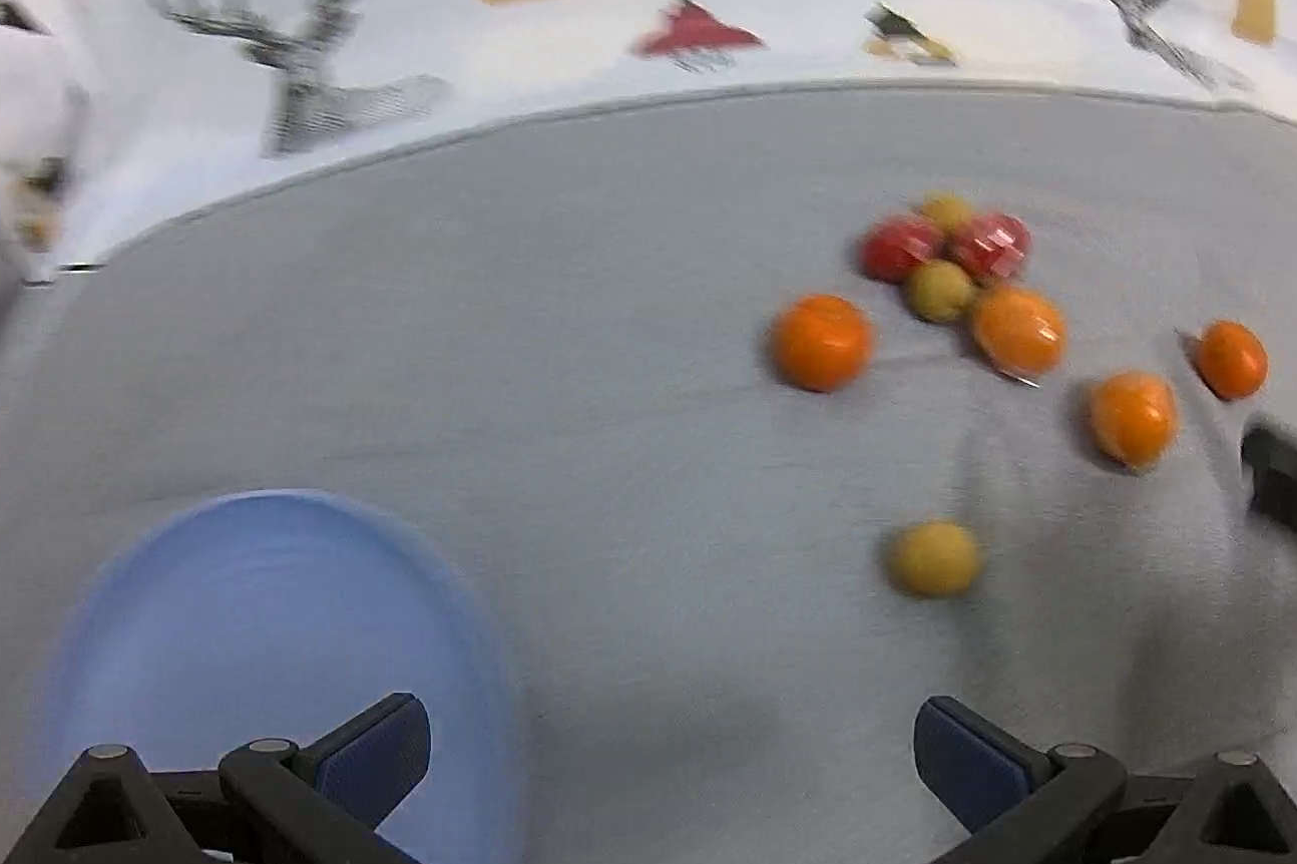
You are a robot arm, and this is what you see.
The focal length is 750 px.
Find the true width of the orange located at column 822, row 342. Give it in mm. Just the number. 39
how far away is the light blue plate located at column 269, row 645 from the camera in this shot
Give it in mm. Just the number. 232
